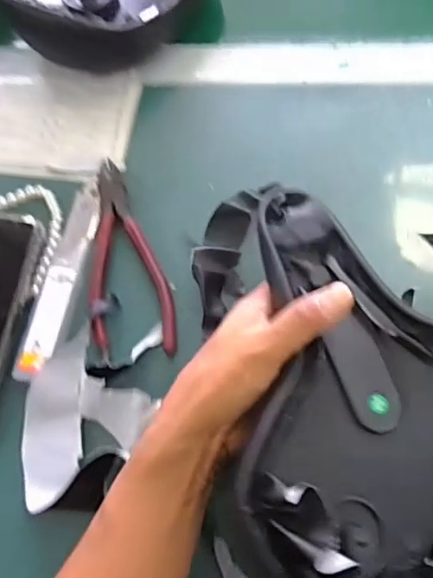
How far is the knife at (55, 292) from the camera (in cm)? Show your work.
Edge pixels: (96, 178), (29, 380)
Physical span parallel to the image plane ~ 14.8 cm
Span in the image = sqrt((96 - 29)**2 + (380 - 178)**2) = 213 px
Focal length ~ 550 px
Depth = focal length * physical span / span in the image = 550 * 14.8 / 213 = 38.2 cm
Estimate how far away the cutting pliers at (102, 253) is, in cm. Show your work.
Edge pixels: (105, 159), (172, 356)
Physical span parallel to the image plane ~ 14.9 cm
Span in the image = sqrt((172 - 105)**2 + (356 - 159)**2) = 208 px
Depth = focal length * physical span / span in the image = 550 * 14.9 / 208 = 39.4 cm
